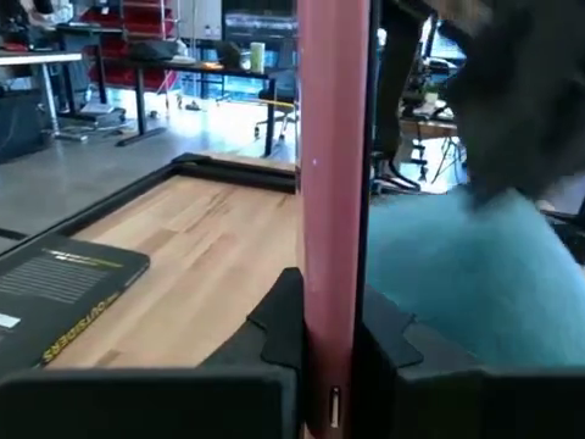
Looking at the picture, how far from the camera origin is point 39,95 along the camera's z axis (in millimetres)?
3385

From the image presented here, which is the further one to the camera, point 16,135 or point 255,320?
point 16,135

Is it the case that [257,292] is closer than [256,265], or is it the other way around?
[257,292]

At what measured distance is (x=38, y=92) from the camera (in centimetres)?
335.8

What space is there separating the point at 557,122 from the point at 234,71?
3.379 metres

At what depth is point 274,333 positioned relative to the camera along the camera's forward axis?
69 mm

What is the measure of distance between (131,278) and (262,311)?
1.318ft

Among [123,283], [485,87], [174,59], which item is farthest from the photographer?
[174,59]

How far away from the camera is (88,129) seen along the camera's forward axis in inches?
153.53

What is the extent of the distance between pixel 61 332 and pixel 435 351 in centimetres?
37.5

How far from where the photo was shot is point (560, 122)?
0.452ft

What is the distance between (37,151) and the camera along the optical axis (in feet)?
11.200

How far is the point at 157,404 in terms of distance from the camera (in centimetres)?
3.4

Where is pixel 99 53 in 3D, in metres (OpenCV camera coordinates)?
(-1.937, -1.666, 3.903)

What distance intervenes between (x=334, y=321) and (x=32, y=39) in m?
4.379

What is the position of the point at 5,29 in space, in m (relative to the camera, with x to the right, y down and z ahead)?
(-2.455, -1.620, 3.305)

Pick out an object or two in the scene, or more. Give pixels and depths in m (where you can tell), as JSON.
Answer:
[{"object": "phone", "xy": [330, 183], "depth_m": 0.066}, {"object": "cloth", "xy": [490, 281]}]

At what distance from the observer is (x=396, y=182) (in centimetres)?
73.8
